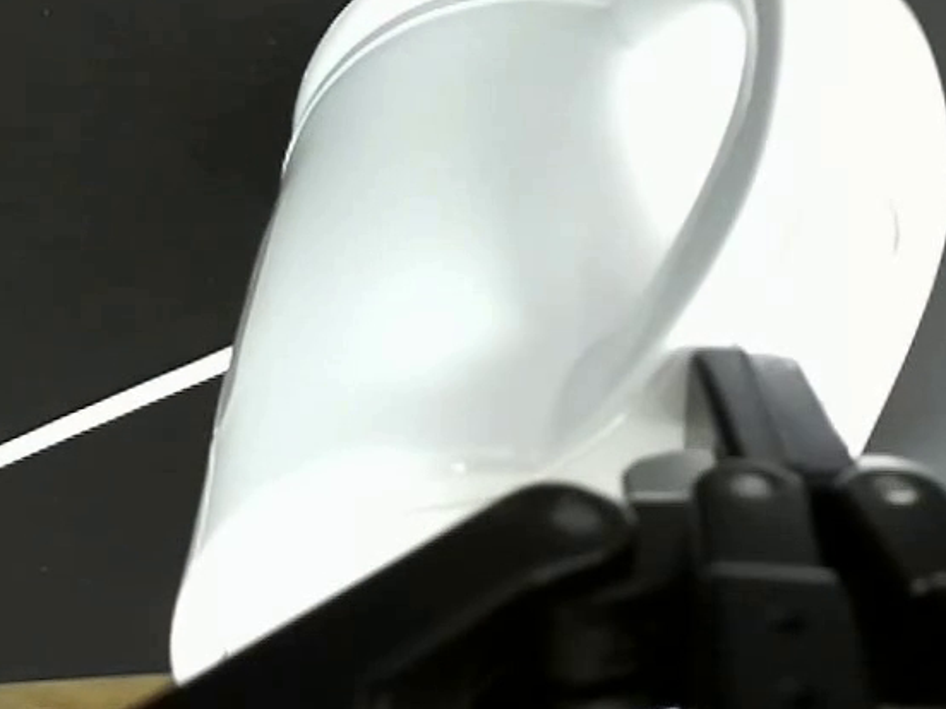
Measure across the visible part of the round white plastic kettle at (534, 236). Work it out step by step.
Real size ~ 13.1 cm
Endpoints: (239, 337), (941, 97)
Apparent size = sqrt((941 - 239)**2 + (337 - 97)**2) = 742 px
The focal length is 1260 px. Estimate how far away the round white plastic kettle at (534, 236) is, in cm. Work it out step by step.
Distance from the camera = focal length * real size / apparent size = 1260 * 13.1 / 742 = 22.2 cm
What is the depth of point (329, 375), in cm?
20.5
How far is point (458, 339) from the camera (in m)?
0.20
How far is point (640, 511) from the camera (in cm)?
13.3
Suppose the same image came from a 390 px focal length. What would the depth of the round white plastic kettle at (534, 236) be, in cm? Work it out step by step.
Distance from the camera = focal length * real size / apparent size = 390 * 13.1 / 742 = 6.9 cm
